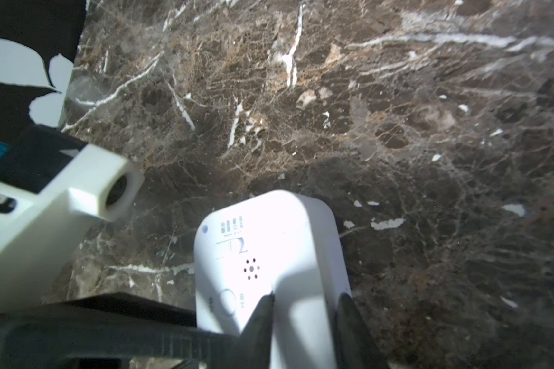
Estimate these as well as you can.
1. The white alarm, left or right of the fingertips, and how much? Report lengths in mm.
Left by 17 millimetres.
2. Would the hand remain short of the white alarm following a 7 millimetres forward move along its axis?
Yes.
